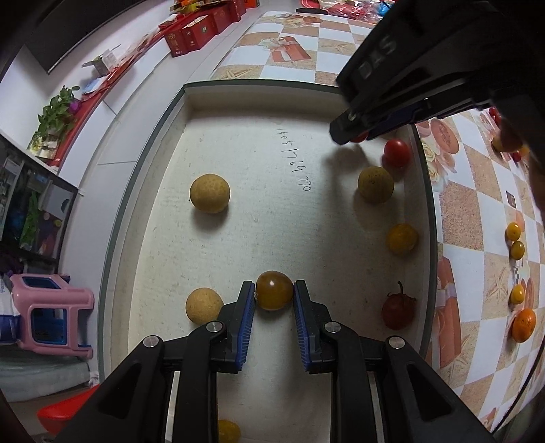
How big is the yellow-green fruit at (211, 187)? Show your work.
Physical size ≈ 2.5 cm
Edge pixels: (203, 211), (216, 174)
Size in the image = √((216 - 203)² + (211 - 174)²) = 39 px
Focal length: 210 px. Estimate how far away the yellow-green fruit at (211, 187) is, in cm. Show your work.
Distance from the camera = focal length × physical size / size in the image = 210 × 2.5 / 39 = 13.5 cm
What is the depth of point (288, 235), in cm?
13.8
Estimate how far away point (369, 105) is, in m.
0.078
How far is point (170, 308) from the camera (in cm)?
12.9
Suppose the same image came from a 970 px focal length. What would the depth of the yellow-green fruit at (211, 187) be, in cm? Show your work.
Distance from the camera = focal length × physical size / size in the image = 970 × 2.5 / 39 = 62.2 cm
